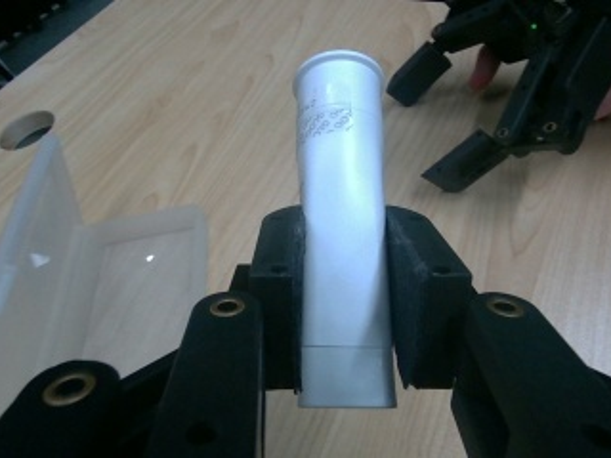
The camera sees the white tube at pixel [338, 218] at a depth of 4 inches.
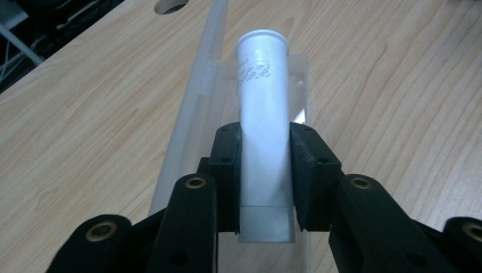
The camera sees the white plastic tube at pixel [263, 107] at a depth of 4 inches.
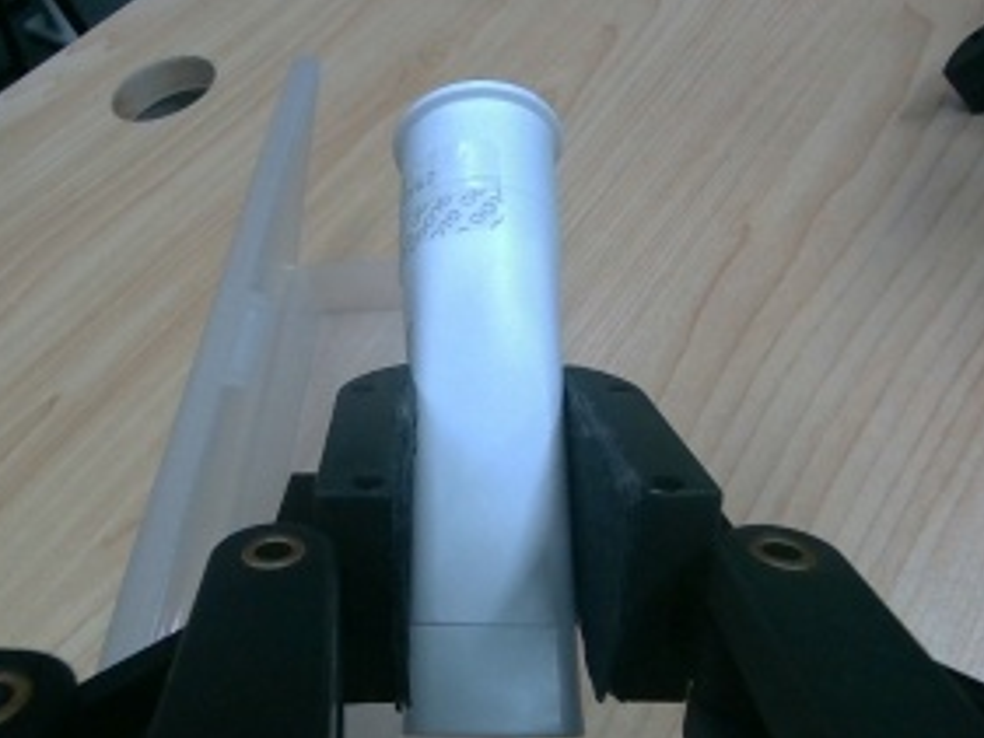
The camera sees the pale plastic tube at pixel [477, 341] at a depth of 4 inches.
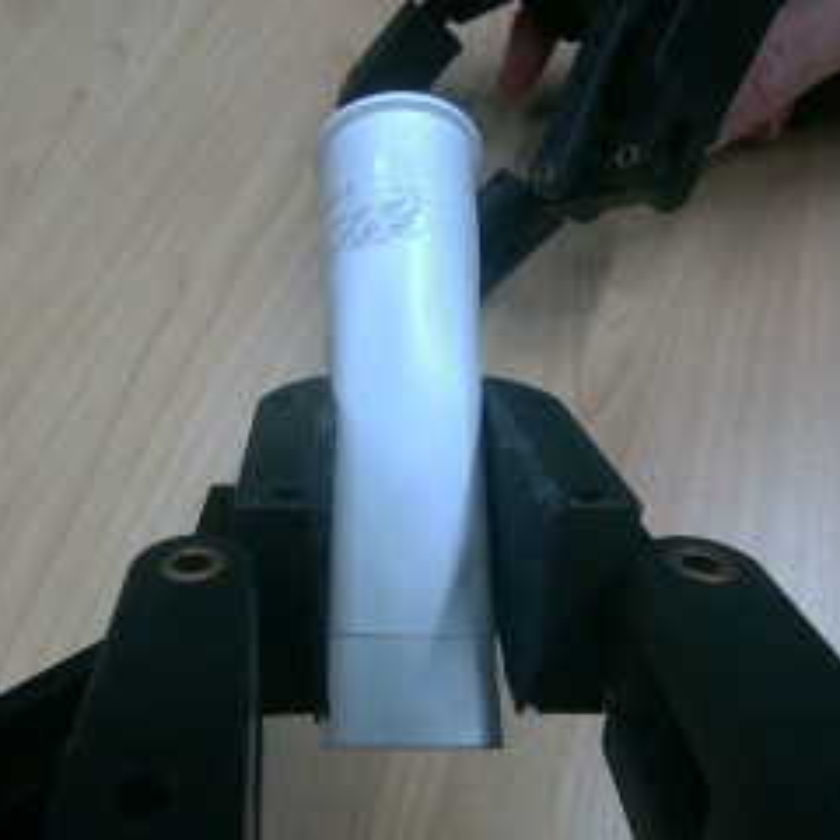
The camera sees the white tube at pixel [400, 404] at a depth of 4 inches.
